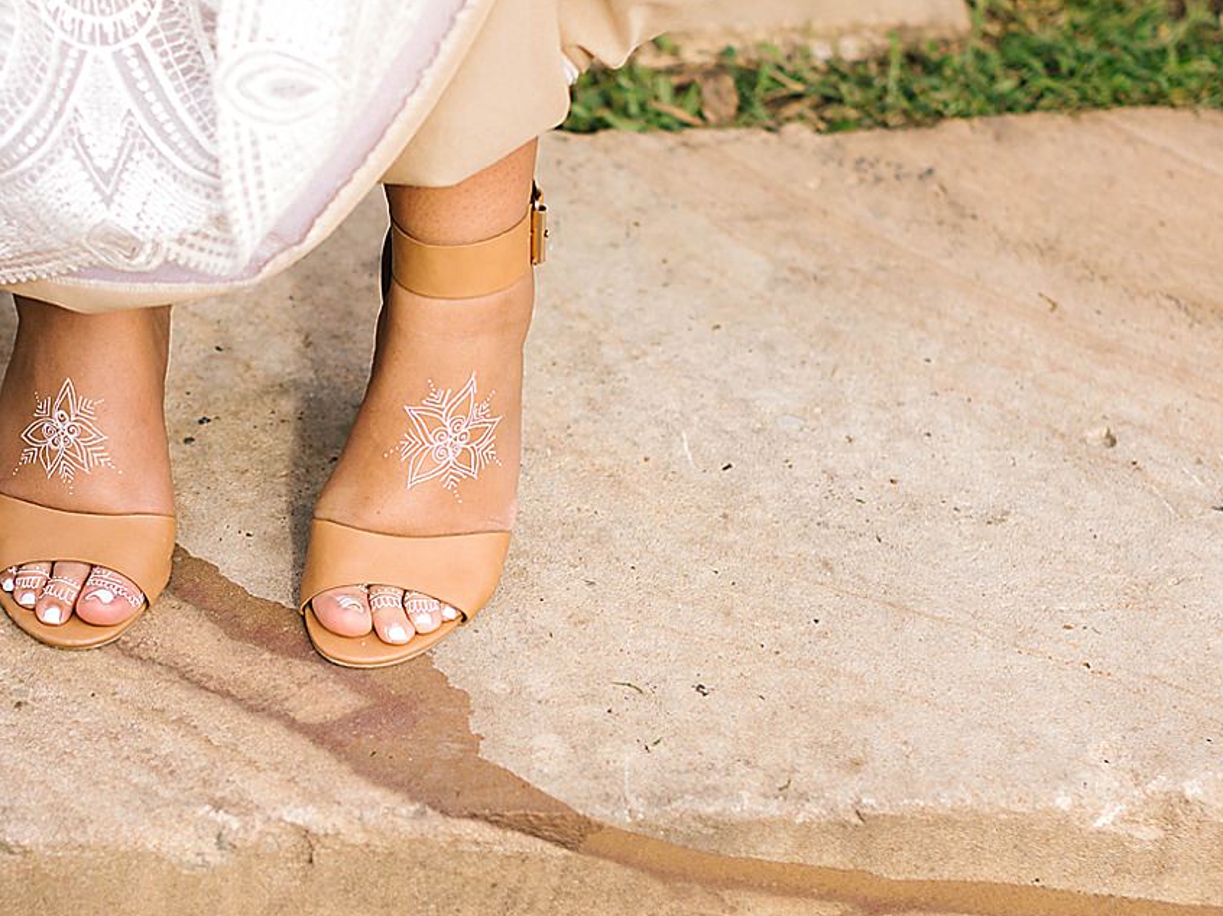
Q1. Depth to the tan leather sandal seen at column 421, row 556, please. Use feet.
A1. About 4 ft.

